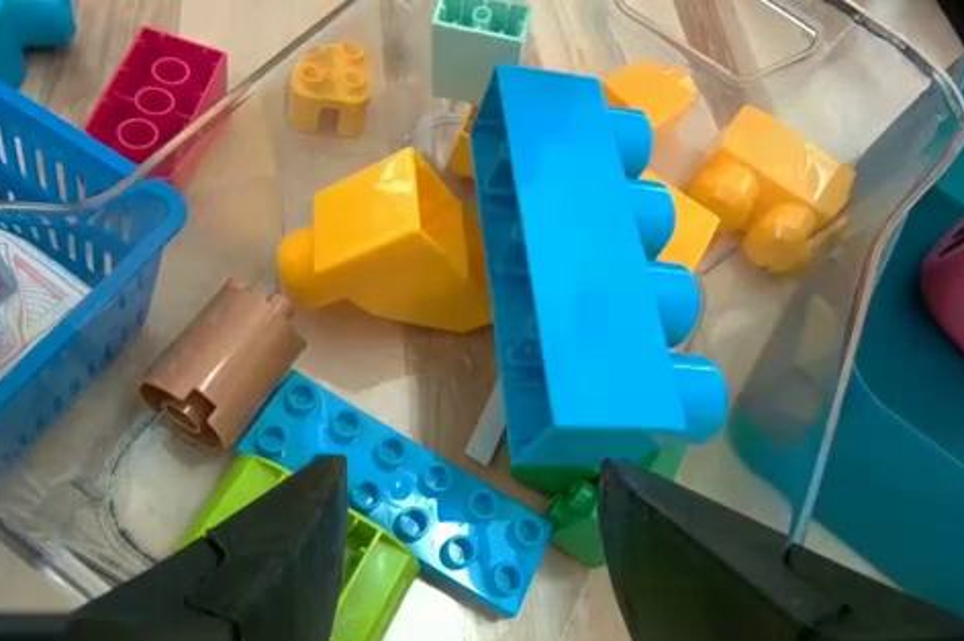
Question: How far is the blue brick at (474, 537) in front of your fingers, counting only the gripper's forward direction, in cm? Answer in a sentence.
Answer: The along-axis distance from the fingertips to the blue brick at (474, 537) works out to 8 cm.

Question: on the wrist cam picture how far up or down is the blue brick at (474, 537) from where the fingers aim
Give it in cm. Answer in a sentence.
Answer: According to the wrist camera, the blue brick at (474, 537) sits relative to the claw's center line at 6 cm down.

